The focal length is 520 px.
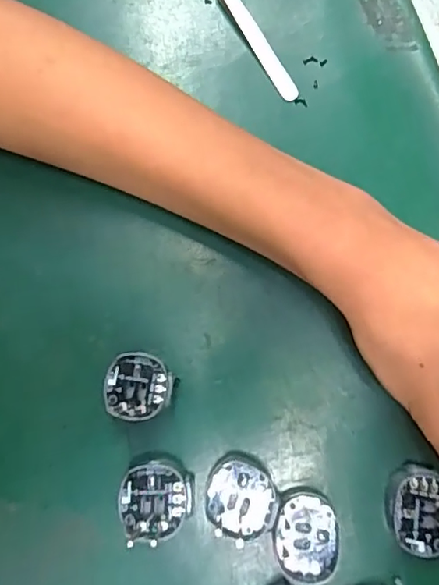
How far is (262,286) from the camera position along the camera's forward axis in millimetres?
251

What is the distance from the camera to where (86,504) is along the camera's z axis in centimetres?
24.6

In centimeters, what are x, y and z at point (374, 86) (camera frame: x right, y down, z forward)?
(8.4, -10.9, 25.9)

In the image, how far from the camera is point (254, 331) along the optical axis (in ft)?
0.82

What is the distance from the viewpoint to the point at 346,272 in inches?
7.95

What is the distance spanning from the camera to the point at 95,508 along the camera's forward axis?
0.25 m

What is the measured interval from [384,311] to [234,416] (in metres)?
0.09

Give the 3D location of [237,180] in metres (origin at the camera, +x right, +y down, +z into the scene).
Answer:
(0.007, -0.045, 0.203)

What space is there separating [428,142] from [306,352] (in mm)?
120

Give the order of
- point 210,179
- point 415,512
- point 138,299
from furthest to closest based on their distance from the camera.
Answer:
point 138,299, point 415,512, point 210,179

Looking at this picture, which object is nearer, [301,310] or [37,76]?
[37,76]

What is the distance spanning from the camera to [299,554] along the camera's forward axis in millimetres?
235

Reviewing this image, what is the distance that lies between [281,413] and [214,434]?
1.16 inches

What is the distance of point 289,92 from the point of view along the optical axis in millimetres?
260

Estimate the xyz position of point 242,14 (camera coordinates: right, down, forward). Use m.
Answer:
(0.012, -0.155, 0.264)

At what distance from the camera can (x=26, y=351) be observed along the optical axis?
0.829ft

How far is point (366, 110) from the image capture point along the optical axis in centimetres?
25.8

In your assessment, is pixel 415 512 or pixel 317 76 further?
pixel 317 76

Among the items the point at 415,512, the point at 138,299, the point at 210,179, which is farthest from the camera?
the point at 138,299

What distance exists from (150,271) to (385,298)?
0.11m

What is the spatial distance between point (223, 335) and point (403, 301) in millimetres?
86

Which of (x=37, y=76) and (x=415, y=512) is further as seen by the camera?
(x=415, y=512)

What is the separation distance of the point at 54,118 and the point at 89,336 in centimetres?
9.9
